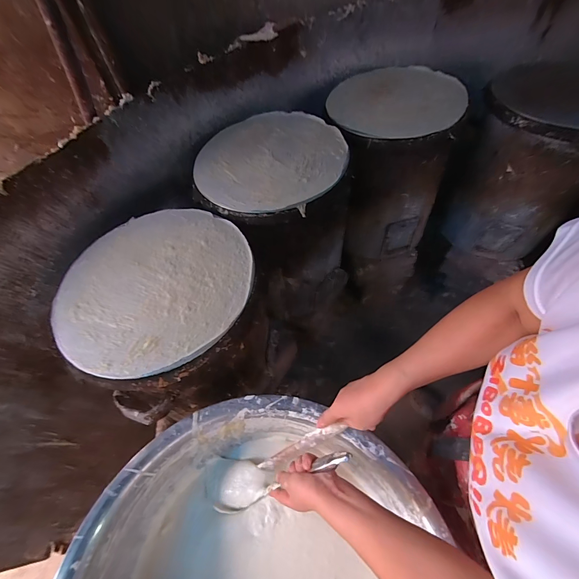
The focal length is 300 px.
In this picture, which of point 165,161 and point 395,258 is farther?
point 395,258

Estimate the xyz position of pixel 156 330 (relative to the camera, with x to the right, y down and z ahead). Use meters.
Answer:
(-0.225, 0.069, 0.515)

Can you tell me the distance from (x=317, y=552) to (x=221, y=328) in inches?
16.23

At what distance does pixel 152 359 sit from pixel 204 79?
30.53 inches

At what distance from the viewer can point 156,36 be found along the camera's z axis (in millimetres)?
1321

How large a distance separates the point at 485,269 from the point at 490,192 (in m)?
0.317

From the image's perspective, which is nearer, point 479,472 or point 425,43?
point 479,472

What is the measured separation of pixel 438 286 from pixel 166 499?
129.6 cm

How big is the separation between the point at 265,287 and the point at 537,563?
1.693ft

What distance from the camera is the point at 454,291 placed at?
1.360m

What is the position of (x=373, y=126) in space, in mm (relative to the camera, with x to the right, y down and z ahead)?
(224, -435, 813)

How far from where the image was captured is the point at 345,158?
718 mm

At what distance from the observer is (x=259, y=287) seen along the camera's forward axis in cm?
58.7

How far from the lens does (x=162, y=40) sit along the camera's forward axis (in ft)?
4.351

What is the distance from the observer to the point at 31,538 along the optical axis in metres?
0.649

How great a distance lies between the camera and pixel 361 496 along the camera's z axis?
40.5 centimetres

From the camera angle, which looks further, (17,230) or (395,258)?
(395,258)

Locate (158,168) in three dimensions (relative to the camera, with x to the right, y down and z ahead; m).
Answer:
(-0.377, -0.347, 0.878)

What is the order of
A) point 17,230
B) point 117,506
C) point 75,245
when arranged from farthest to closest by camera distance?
point 75,245 → point 17,230 → point 117,506

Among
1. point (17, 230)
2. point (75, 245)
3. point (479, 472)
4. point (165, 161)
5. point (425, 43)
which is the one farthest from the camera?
point (425, 43)

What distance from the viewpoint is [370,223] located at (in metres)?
1.022

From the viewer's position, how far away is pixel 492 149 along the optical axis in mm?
896

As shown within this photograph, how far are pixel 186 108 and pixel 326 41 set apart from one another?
0.520 metres
